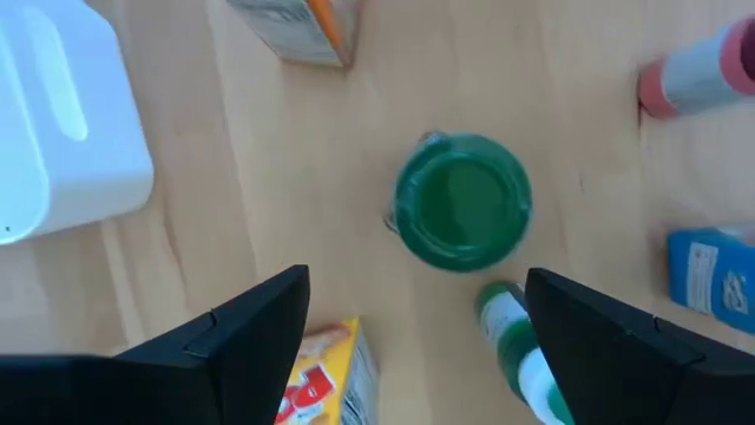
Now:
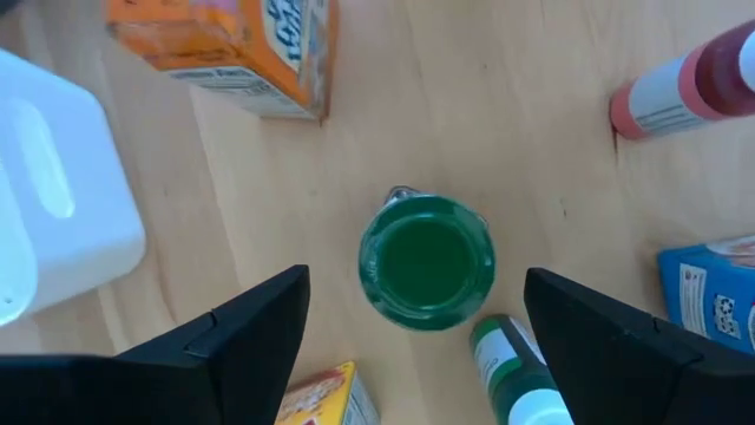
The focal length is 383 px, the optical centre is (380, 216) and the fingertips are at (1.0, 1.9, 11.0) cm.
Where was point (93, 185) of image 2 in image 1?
[107, 114]
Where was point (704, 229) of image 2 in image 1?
[717, 212]
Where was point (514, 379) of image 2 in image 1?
[525, 338]
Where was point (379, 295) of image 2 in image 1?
[413, 233]
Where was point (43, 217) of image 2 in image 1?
[57, 139]
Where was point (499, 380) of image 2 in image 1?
[510, 339]
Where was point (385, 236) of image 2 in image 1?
[424, 173]
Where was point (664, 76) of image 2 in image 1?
[700, 50]
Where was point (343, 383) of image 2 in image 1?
[349, 336]
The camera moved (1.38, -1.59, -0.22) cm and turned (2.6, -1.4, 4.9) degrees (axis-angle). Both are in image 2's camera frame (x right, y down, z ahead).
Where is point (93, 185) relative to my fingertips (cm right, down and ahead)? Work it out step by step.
Same point in image 1: (107, 114)
Lens distortion: small
Corrected for the turn = (107, 114) rotated by (-2.6, 1.4, -4.9) degrees = (117, 156)
Disparity in y = 156 - 185 = -29 px
Pixels from centre = 156 - 216 = -60 px
Depth = (focal length * move down - pixels from centre * move ahead) / disparity = (383 * (-1.59) - (-60) * (-0.22)) / (-29) = (-608.97 - 13.2) / (-29) = -622.17 / (-29) = 21.5 cm
Right of the camera: about -16.4 cm
Down from the camera: about -1.7 cm
Offset = (right, down, depth) - fingertips = (-16.4, -1.7, 21.5) - (1.0, 1.9, 11.0) = (-17.4, -3.6, 10.5) cm
Between the fingers? no
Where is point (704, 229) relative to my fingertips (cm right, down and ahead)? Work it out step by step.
Same point in image 1: (717, 212)
Lens distortion: small
Corrected for the turn = (717, 212) rotated by (-2.6, 1.4, -4.9) degrees = (733, 200)
Disparity in x = 733 - 704 = 29 px
Pixels from centre = 733 - 380 = 353 px
Depth = (focal length * move right - pixels from centre * move ahead) / disparity = (383 * 1.38 - 353 * (-0.22)) / 29 = (528.54 - (-77.66)) / 29 = 606.2 / 29 = 20.9 cm
Right of the camera: about 17.9 cm
Down from the camera: about 0.7 cm
Offset = (right, down, depth) - fingertips = (17.9, 0.7, 20.9) - (1.0, 1.9, 11.0) = (16.9, -1.2, 9.9) cm
Between the fingers? no
